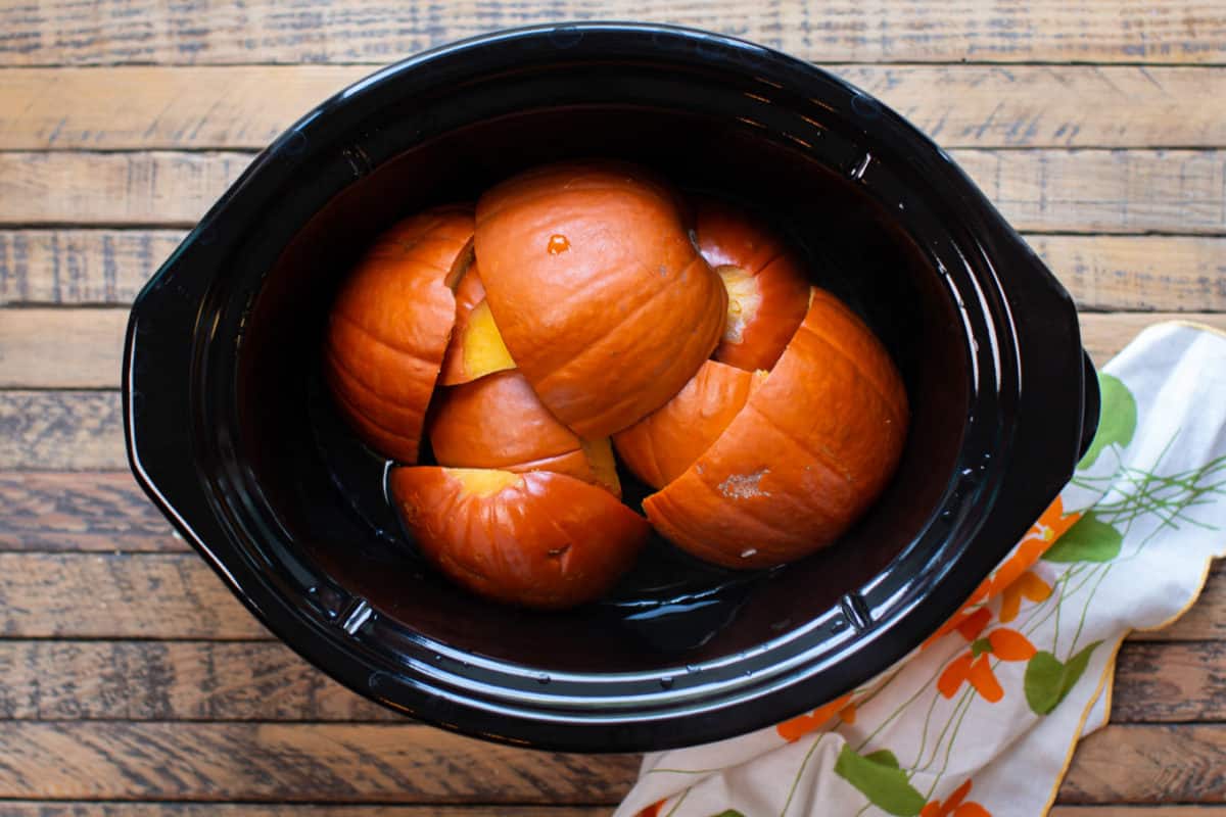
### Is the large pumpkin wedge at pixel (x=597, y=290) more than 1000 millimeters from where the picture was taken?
no

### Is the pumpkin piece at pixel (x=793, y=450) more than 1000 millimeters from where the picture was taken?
no

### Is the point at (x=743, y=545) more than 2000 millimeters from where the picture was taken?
no

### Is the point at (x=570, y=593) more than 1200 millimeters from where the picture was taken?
no

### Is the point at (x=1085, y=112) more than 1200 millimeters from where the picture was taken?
no

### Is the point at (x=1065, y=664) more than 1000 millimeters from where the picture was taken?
no

